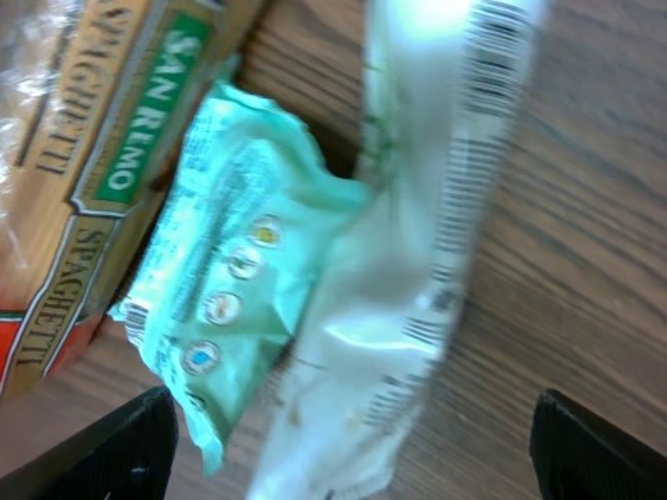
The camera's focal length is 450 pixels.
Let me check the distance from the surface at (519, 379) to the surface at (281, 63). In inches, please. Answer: 5.8 in.
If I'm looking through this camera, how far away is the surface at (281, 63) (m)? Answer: 0.165 m.
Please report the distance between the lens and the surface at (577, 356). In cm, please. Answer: 16.1 cm.
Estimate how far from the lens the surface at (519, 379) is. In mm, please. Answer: 168 mm.
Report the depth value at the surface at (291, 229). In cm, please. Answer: 14.7 cm.
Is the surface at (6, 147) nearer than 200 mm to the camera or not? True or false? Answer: True.
